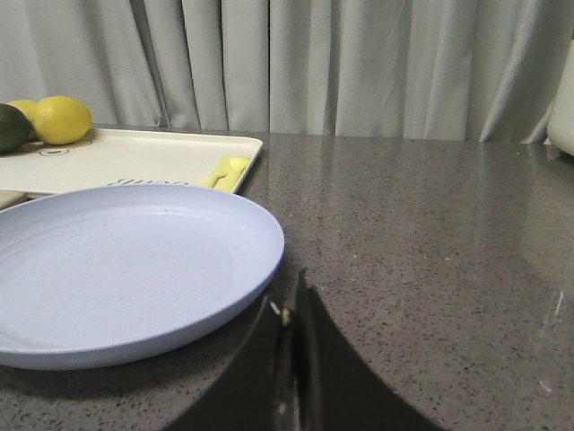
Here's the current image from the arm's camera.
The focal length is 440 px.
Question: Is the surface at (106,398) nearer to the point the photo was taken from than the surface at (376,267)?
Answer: Yes.

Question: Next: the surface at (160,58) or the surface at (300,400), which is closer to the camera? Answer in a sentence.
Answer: The surface at (300,400) is closer.

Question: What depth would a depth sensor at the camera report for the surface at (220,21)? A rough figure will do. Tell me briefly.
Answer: 28 inches, roughly.

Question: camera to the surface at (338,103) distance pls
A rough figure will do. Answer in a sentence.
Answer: It's 29 inches away.

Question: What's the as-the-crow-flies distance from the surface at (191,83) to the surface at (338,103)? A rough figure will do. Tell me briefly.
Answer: Close to 10 inches.

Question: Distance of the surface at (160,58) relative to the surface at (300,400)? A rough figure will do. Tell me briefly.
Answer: Just about 29 inches.

